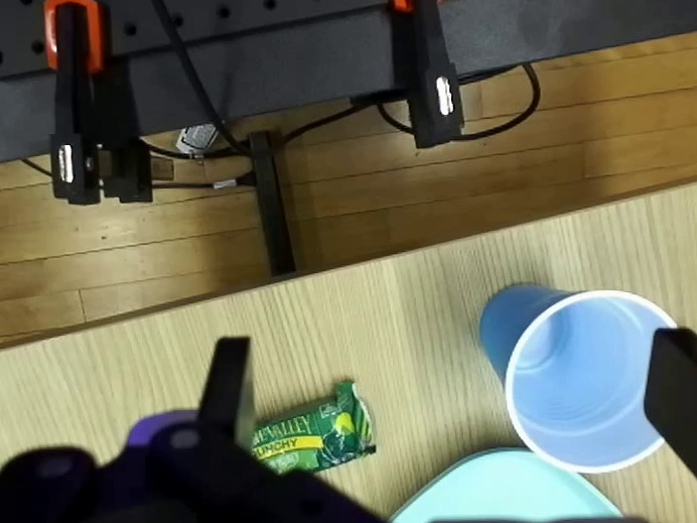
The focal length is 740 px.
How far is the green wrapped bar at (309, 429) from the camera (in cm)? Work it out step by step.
True size ≈ 4.2 cm
Edge pixels: (298, 409), (330, 467)
Size in pixels = √((330 − 298)² + (467 − 409)²) = 66 px
Distance from the camera = focal length × true size ÷ size in pixels = 740 × 4.2 ÷ 66 = 47.1 cm
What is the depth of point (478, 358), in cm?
47.8
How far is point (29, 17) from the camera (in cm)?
39.4
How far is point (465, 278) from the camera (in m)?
0.468
